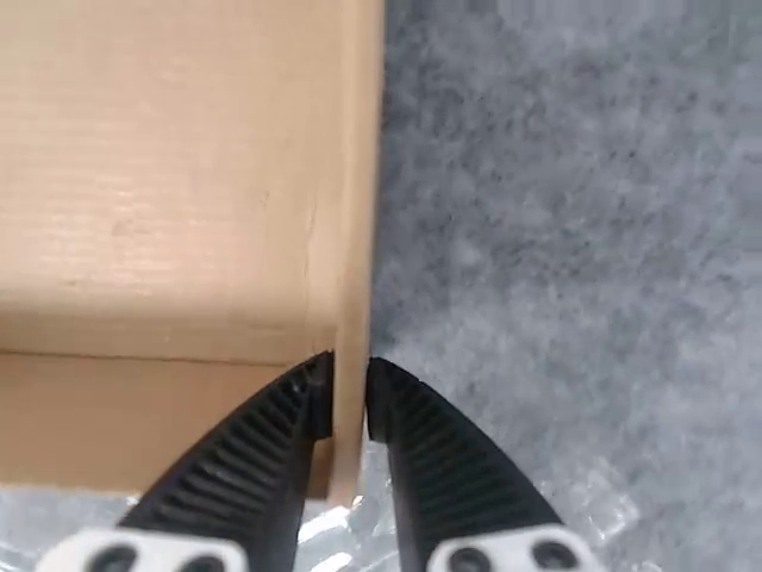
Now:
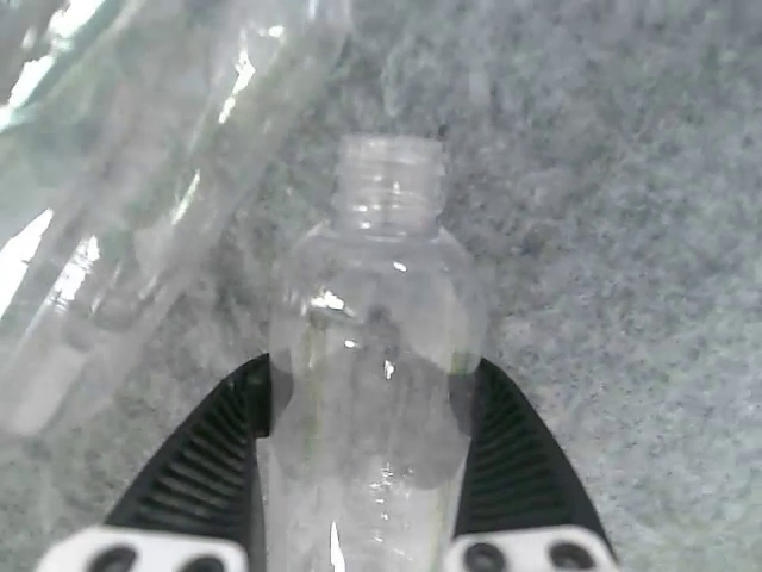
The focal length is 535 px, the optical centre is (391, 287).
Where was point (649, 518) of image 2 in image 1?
out of view
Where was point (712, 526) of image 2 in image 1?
out of view
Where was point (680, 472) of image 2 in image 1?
out of view
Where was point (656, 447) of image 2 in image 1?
out of view
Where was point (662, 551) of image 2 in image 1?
out of view
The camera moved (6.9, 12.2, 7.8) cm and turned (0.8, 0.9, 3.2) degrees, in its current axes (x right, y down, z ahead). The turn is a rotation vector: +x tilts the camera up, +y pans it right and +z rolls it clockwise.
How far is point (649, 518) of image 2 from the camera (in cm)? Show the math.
In image 1: out of view, so can't triangulate
Depth ≈ 14.5 cm
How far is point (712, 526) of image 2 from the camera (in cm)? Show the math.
In image 1: out of view, so can't triangulate
Depth ≈ 14.7 cm
